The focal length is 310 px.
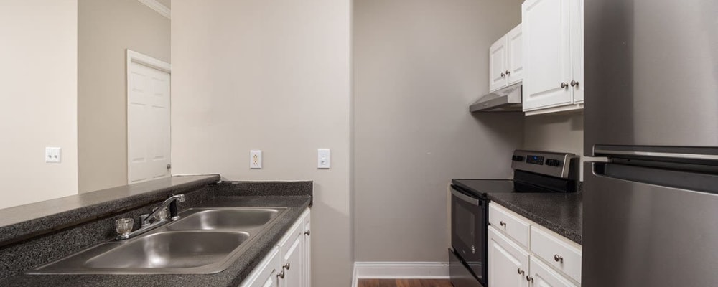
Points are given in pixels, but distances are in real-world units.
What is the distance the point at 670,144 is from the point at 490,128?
2266mm

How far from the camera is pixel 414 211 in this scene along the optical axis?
2789 mm

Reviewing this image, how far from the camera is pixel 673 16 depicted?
22.1 inches

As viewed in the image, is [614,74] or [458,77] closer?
[614,74]

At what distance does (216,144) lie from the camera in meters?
1.92

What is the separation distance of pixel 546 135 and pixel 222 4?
2.47 meters

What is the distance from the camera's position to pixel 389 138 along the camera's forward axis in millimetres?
2797

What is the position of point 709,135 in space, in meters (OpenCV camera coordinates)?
(0.56, -0.01, 0.50)

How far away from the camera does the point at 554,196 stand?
1891mm

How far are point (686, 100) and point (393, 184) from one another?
232 centimetres

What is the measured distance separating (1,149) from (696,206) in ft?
12.7

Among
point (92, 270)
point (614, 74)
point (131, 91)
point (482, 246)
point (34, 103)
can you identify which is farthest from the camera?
point (131, 91)

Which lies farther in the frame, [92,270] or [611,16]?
[92,270]

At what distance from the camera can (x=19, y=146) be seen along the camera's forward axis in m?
2.46

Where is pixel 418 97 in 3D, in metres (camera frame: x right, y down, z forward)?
(0.54, -0.41, 2.79)

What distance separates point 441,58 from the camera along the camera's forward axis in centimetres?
278

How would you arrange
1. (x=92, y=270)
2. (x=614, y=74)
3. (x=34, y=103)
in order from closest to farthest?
(x=614, y=74), (x=92, y=270), (x=34, y=103)

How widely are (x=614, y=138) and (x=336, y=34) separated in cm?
155

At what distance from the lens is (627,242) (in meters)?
0.65

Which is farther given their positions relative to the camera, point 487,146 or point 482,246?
point 487,146

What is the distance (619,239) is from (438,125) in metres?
2.15

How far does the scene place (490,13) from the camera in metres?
2.73

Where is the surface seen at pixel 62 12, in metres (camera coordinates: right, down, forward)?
(-2.26, -1.00, 2.38)
